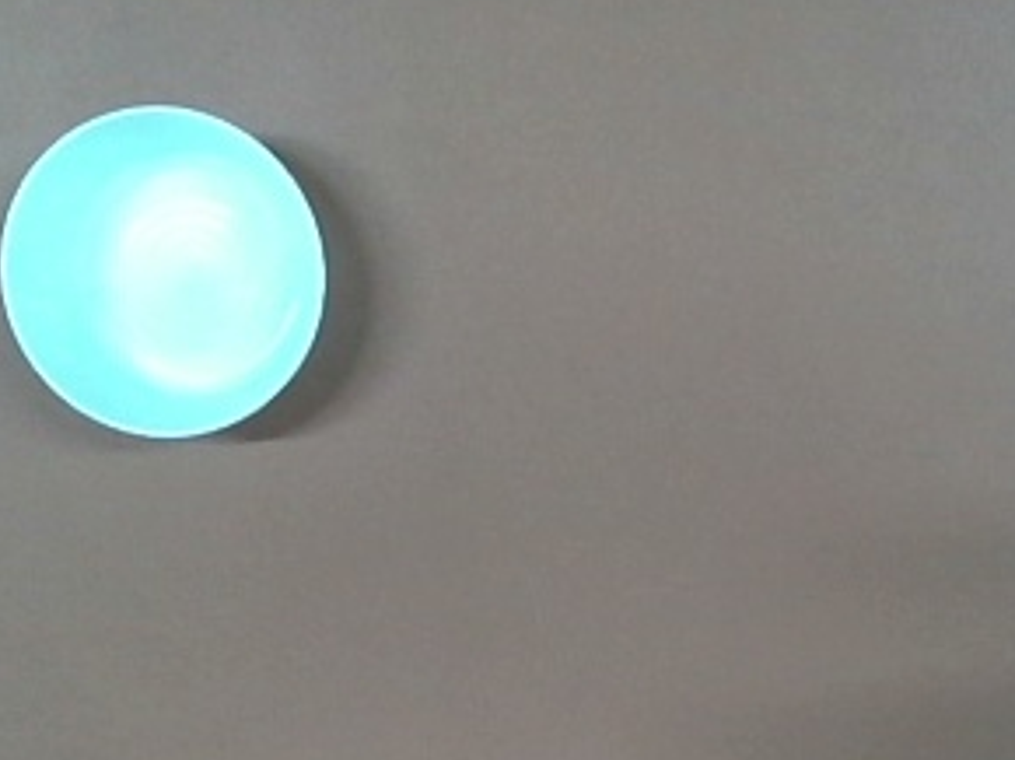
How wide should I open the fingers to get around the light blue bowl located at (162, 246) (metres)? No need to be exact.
Roughly 0.12 m.

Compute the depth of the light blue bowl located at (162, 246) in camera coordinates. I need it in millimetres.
The depth is 534 mm.

